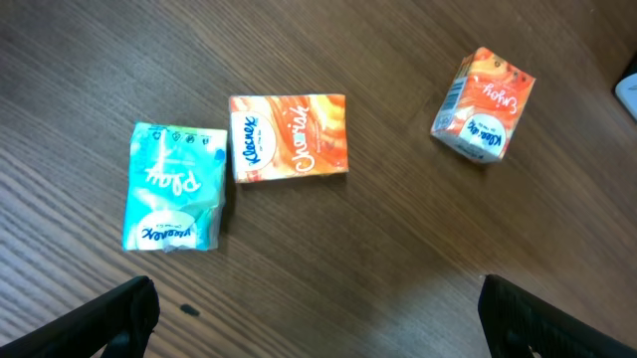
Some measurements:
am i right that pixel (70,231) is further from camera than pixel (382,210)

Nope

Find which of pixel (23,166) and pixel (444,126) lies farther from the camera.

Pixel (444,126)

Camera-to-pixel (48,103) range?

18.8 cm

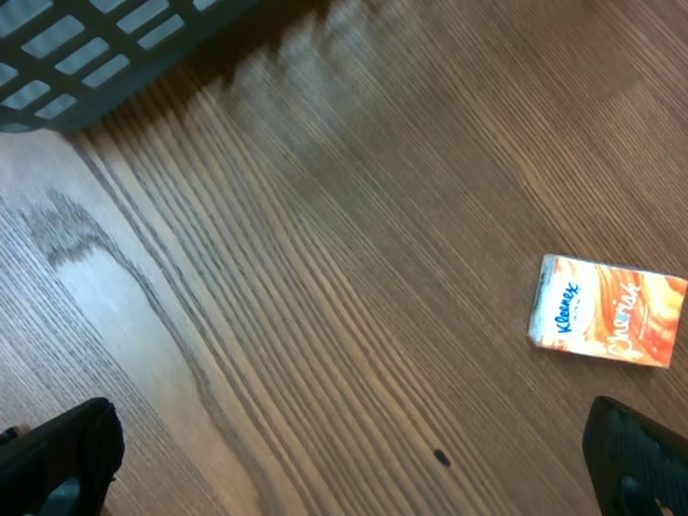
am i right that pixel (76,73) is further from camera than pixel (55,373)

Nope

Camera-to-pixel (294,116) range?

29.3 cm

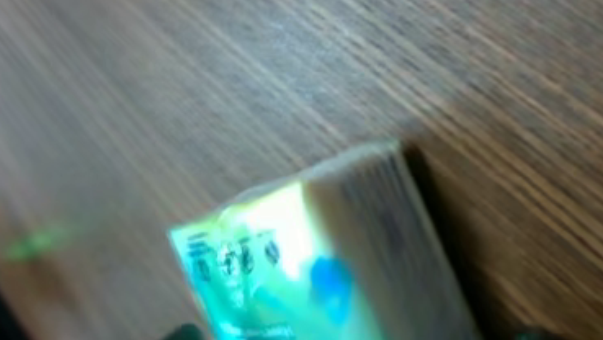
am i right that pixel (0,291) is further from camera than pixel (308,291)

Yep

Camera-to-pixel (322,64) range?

10.4 cm

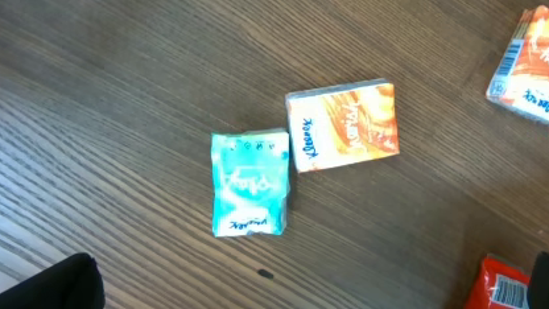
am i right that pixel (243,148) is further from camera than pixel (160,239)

Nope

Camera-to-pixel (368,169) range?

32.2 cm

